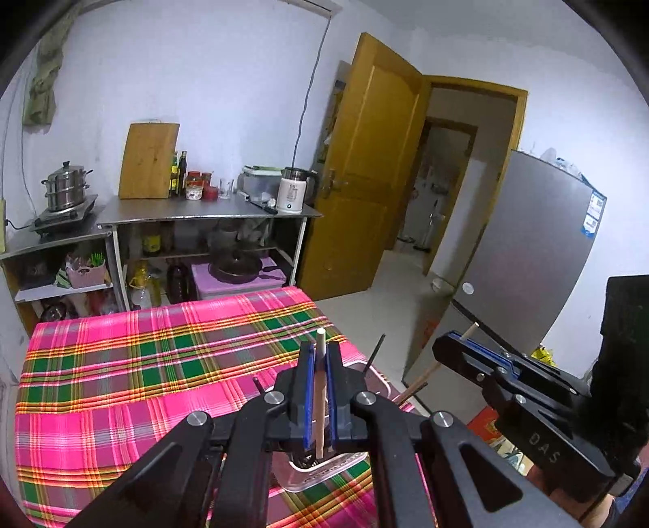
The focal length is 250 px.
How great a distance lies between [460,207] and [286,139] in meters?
2.11

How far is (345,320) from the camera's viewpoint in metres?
1.81

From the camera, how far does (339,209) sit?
1570mm

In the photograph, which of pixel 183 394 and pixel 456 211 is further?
pixel 456 211

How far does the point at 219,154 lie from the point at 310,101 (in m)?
0.73

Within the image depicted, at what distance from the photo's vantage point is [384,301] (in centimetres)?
219.9

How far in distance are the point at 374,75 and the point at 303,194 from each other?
0.93 m

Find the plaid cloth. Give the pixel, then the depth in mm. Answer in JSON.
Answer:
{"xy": [121, 386], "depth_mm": 296}

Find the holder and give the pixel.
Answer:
(324, 473)

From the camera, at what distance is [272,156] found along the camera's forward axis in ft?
4.85

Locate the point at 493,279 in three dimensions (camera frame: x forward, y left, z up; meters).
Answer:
(0.889, -0.739, 0.021)

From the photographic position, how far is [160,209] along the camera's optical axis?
0.97 meters

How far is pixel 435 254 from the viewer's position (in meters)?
2.89

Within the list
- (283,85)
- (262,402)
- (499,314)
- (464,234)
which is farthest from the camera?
(464,234)

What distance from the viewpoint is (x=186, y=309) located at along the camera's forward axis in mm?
518

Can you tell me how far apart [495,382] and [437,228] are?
4.07 meters

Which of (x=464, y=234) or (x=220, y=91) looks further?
(x=464, y=234)

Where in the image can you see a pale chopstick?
[321, 365]

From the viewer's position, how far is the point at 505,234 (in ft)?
2.68

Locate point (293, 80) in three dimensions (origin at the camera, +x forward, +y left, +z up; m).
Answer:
(1.222, 0.187, 1.329)
